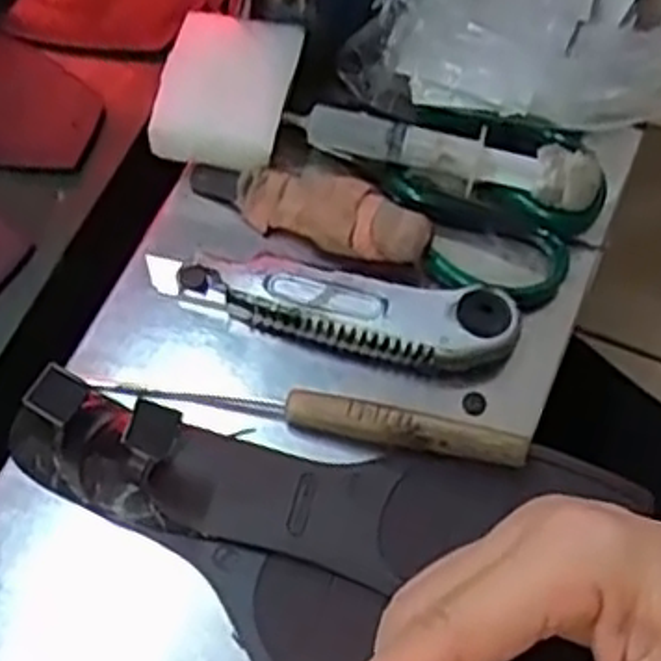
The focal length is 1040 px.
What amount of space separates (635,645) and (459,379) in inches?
8.28

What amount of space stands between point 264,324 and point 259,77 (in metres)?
0.11

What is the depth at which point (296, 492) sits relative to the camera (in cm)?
41.6

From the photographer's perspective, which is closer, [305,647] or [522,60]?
[305,647]

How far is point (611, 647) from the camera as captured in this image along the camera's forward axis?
0.26 metres

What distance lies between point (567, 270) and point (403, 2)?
14.0cm

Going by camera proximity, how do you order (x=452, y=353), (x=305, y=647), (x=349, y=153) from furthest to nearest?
(x=349, y=153), (x=452, y=353), (x=305, y=647)

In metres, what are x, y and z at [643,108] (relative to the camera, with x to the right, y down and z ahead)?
(0.145, -0.102, 0.498)

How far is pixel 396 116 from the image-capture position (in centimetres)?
51.3

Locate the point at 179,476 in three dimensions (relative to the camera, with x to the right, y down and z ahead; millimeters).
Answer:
(-60, 58, 412)

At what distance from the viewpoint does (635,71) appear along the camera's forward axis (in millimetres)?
479

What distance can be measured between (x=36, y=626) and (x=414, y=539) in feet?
0.50

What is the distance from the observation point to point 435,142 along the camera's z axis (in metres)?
0.49

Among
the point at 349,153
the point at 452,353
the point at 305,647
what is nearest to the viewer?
the point at 305,647

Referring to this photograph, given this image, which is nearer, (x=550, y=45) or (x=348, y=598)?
(x=348, y=598)

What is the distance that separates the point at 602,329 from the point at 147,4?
38.59 inches

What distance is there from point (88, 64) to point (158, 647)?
323 mm

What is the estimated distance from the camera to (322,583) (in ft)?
1.32

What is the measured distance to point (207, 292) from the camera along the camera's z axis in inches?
18.27

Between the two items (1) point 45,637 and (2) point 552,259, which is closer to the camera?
(1) point 45,637

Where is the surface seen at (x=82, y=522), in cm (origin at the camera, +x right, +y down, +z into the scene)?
(-10.1, 7.8, 41.8)

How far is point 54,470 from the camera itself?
0.42 meters

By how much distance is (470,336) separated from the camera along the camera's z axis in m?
0.45
